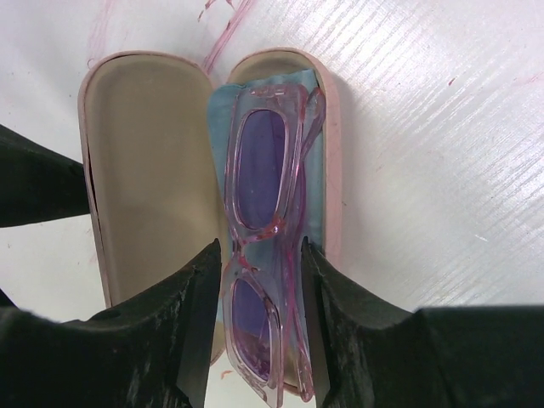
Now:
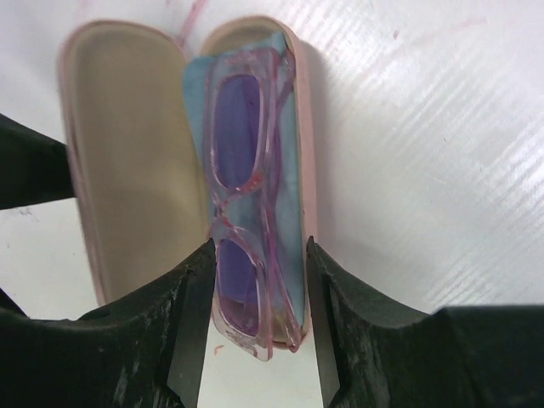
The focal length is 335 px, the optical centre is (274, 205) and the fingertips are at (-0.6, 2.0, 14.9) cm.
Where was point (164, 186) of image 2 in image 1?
[183, 213]
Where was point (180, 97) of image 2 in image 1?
[205, 125]
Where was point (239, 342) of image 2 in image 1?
[249, 381]
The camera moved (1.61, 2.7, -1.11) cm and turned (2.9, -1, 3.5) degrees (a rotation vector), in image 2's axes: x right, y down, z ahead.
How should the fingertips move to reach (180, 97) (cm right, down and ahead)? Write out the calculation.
In image 1: (205, 125)
Lens distortion: small
Without the rotation = (205, 125) rotated by (-2.9, 1, -3.5) degrees = (208, 147)
Parallax in y = 147 − 97 = 50 px
Pixels from centre = 147 − 205 = -58 px
Depth = (focal length × move down − pixels from centre × move ahead) ÷ parallax = (335 × 2.7 − (-58) × (-1.11)) ÷ 50 = (904.5 − 64.38) ÷ 50 = 840.12 ÷ 50 = 16.8 cm
Right of the camera = (x − centre x) × depth ÷ focal length = (180 − 274) × 16.8 ÷ 335 = -4.7 cm
Down from the camera = (y − centre y) × depth ÷ focal length = (97 − 205) × 16.8 ÷ 335 = -5.4 cm
From the fingertips = (right, down, depth) − fingertips = (-4.7, -5.4, 16.8) − (-0.6, 2.0, 14.9) = (-4.1, -7.4, 1.9) cm
Between the fingers? no
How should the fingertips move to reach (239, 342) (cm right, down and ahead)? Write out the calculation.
In image 1: (249, 381)
Lens distortion: small
Without the rotation = (249, 381) rotated by (-2.9, 1, -3.5) degrees = (266, 404)
Parallax in y = 404 − 342 = 62 px
Pixels from centre = 404 − 205 = 199 px
Depth = (focal length × move down − pixels from centre × move ahead) ÷ parallax = (335 × 2.7 − 199 × (-1.11)) ÷ 62 = (904.5 − (-220.89)) ÷ 62 = 1125.39 ÷ 62 = 18.2 cm
Right of the camera = (x − centre x) × depth ÷ focal length = (239 − 274) × 18.2 ÷ 335 = -1.9 cm
Down from the camera = (y − centre y) × depth ÷ focal length = (342 − 205) × 18.2 ÷ 335 = 7.4 cm
From the fingertips = (right, down, depth) − fingertips = (-1.9, 7.4, 18.2) − (-0.6, 2.0, 14.9) = (-1.3, 5.4, 3.3) cm
Between the fingers? no
